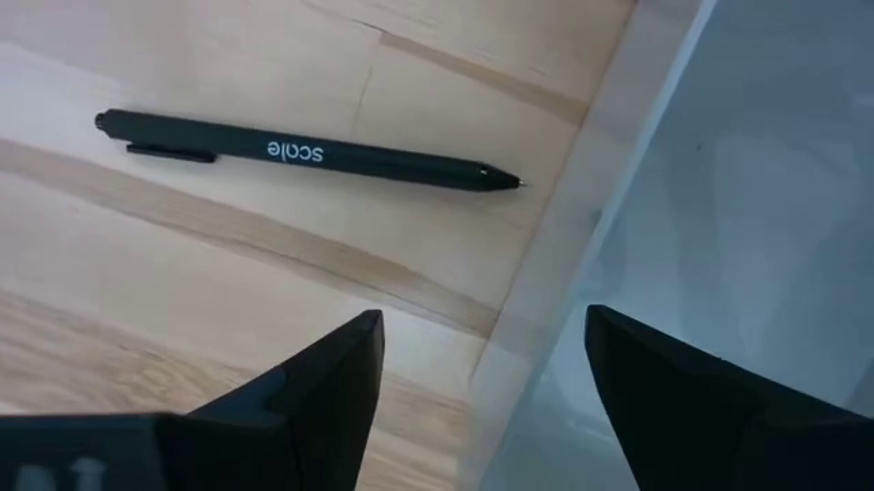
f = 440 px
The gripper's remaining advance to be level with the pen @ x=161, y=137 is 2 inches.
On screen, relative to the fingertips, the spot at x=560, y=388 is lower.
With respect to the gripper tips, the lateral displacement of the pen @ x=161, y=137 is 4 inches to the left.
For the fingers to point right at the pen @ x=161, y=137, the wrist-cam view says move up.
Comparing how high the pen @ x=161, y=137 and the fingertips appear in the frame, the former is higher.
